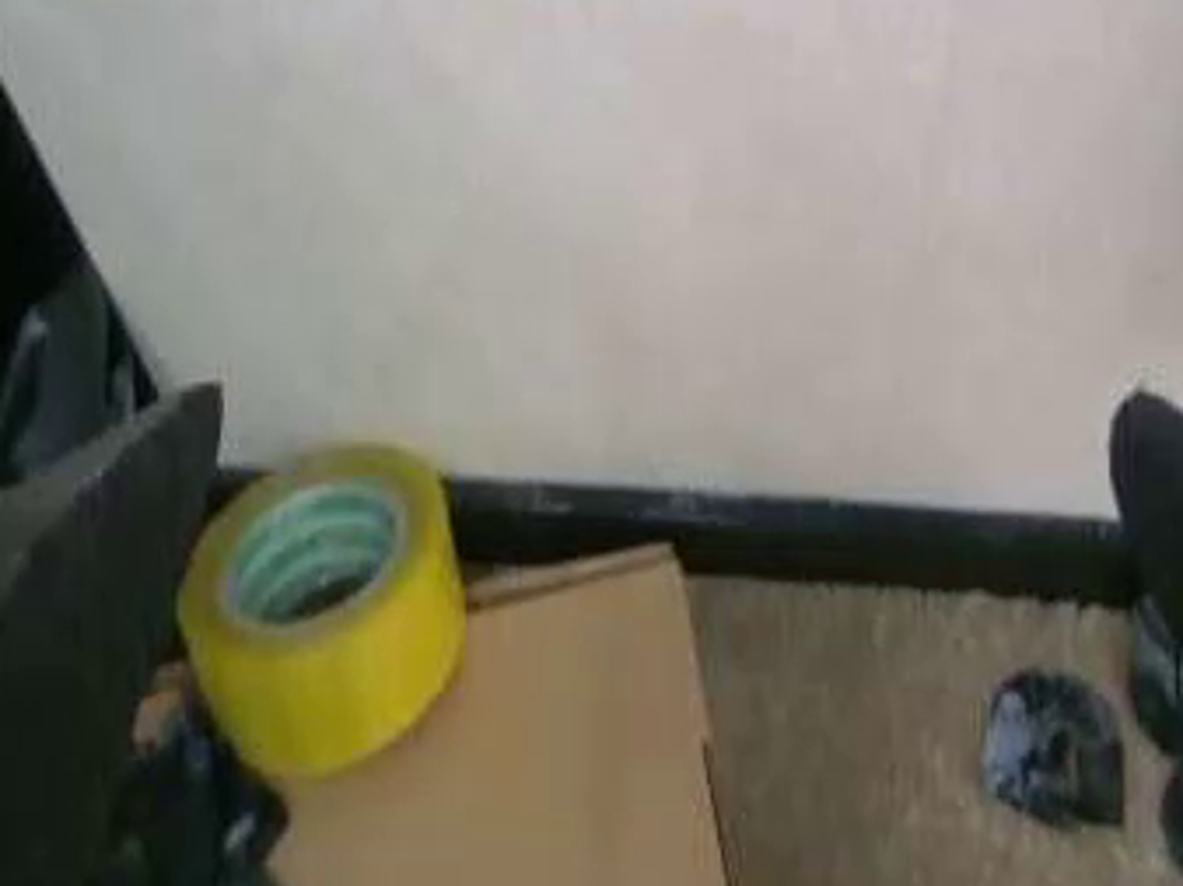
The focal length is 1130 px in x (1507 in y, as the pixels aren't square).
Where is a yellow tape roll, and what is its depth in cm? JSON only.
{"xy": [323, 579], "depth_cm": 50.4}
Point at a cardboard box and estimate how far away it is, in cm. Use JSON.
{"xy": [519, 884], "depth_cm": 46.1}
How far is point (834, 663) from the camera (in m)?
0.543
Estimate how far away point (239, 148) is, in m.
0.418
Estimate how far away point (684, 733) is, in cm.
47.9
